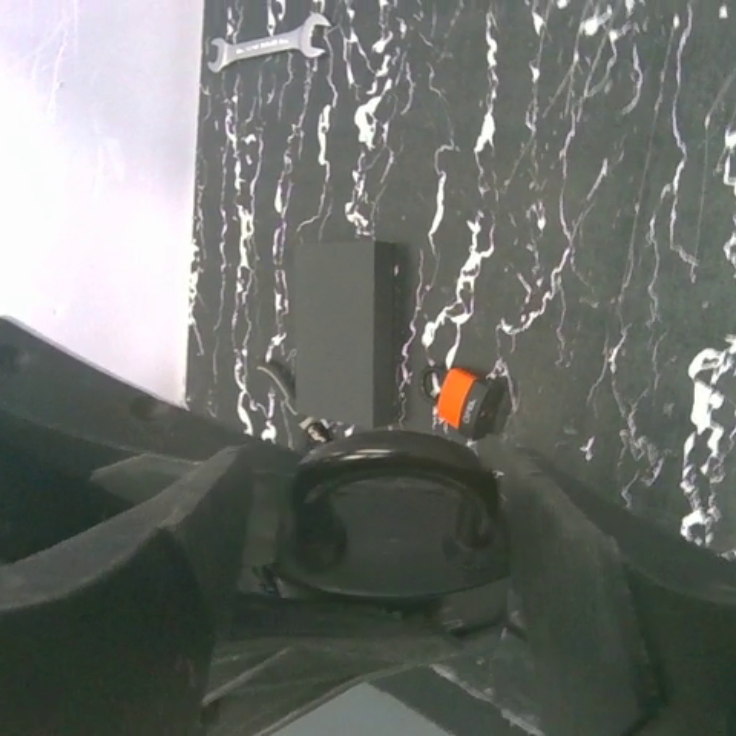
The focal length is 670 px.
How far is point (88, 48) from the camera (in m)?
0.693
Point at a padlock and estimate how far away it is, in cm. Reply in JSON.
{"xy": [465, 397], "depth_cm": 50.6}
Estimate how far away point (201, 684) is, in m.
0.114
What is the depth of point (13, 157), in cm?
66.5
